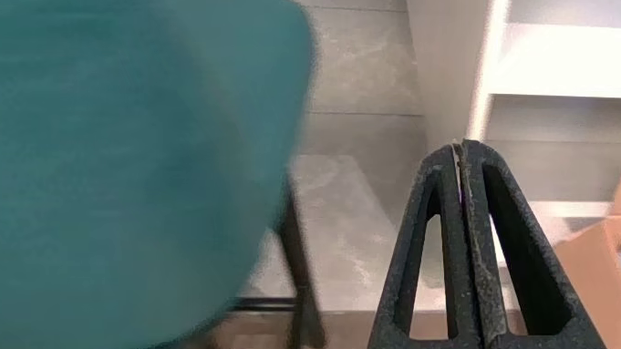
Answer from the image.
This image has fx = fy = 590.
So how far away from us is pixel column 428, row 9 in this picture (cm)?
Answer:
About 126.4 centimetres.
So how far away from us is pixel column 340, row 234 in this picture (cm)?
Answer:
About 117.5 centimetres.
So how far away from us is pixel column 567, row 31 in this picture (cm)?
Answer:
About 82.9 centimetres.
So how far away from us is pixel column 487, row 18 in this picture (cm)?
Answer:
About 68.2 centimetres.
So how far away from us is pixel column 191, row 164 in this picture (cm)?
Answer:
About 27.0 centimetres.
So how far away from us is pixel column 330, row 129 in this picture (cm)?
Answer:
About 143.9 centimetres.
